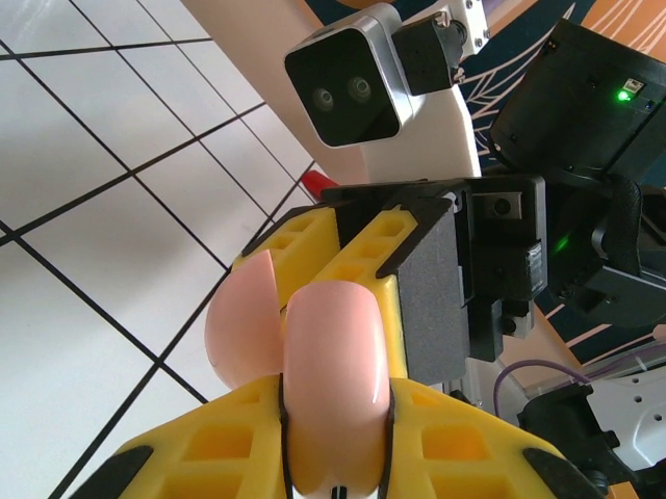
Straight-line distance, the pink case at x=333, y=386 to the surface at x=145, y=67: 40.1 cm.
Comparing how far the pink case at x=333, y=386 and the surface at x=95, y=338 are from the camera, the farther is the surface at x=95, y=338.
In the depth comparison of the surface at x=80, y=76 and the surface at x=287, y=266, the closer one is the surface at x=287, y=266.
The surface at x=145, y=67 lies at roughly 37.6 cm from the camera.
The depth of the surface at x=15, y=241 is 20.9 cm.
Measured from the camera, the surface at x=210, y=245 is 32.0 cm away.
